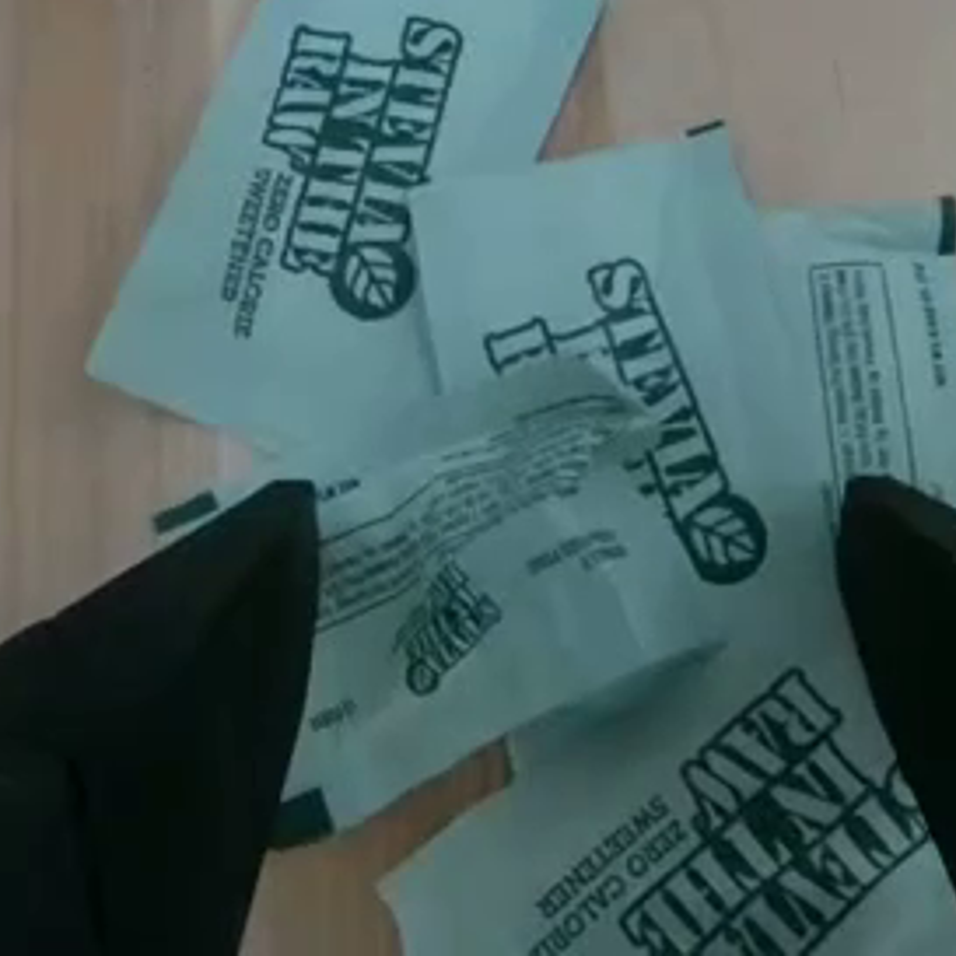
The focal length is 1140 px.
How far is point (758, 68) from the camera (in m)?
0.12
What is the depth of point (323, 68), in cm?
12.6
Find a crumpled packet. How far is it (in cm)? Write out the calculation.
Pixel: (513, 537)
Edge pixels: (380, 429), (529, 722)
Size in pixels = sqrt((529 - 380)**2 + (722 - 429)**2) = 329 px
Physical size ~ 3.2 cm
Distance from the camera = focal length * physical size / size in pixels = 1140 * 3.2 / 329 = 11.1 cm
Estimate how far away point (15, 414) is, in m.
0.12
